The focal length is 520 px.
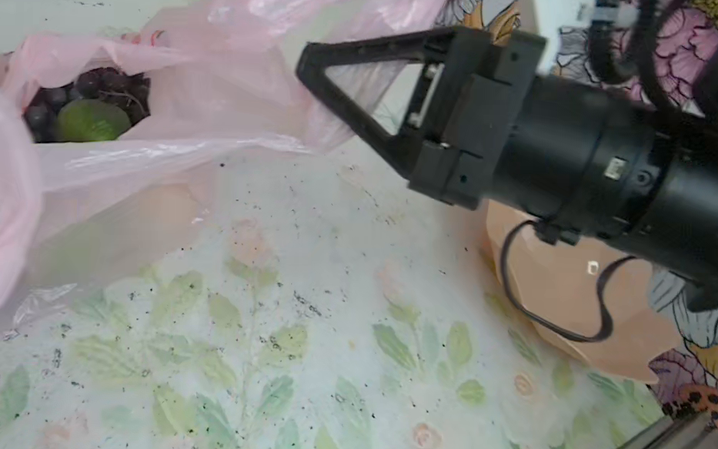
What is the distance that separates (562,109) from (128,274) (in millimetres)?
322

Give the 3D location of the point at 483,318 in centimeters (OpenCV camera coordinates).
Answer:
(12.5, 9.3, 61.0)

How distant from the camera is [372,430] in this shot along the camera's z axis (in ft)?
1.506

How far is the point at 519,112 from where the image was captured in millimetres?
210

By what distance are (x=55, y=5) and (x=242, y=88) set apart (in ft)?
1.161

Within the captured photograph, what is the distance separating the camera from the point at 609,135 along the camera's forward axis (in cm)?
22.8

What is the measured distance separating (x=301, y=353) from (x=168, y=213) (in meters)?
0.164

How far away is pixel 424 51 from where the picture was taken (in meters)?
0.243

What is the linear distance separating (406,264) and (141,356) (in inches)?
12.01

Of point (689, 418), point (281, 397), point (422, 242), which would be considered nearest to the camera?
point (281, 397)

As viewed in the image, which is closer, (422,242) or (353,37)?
(353,37)

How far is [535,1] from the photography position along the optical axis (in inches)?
9.25

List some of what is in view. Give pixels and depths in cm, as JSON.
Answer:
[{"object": "small glossy plastic fake fruits", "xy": [74, 108], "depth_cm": 35.5}]

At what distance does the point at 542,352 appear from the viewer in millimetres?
638

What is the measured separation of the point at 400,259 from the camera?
1.916ft

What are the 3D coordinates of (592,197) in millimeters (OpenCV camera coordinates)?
(89, -11, 232)

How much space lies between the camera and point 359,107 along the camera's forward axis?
0.259 m

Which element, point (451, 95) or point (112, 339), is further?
point (112, 339)
